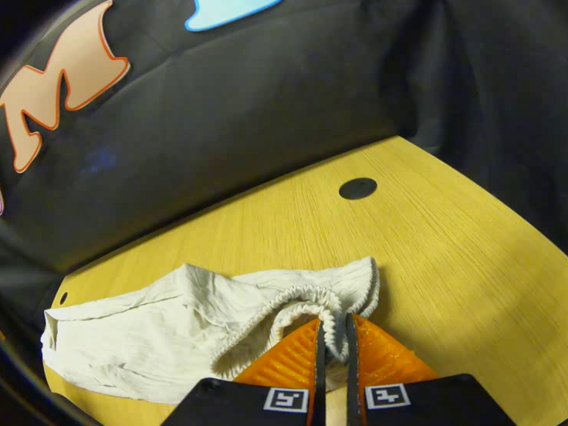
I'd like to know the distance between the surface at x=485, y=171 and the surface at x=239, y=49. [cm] Around 57.8 centimetres.
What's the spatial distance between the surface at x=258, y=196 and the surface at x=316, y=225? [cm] Looks like 16.5 centimetres.
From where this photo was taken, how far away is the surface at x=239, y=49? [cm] The surface at x=239, y=49 sits about 30.1 centimetres away.
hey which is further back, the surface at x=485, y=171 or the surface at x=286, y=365 The surface at x=485, y=171 is the farther one.
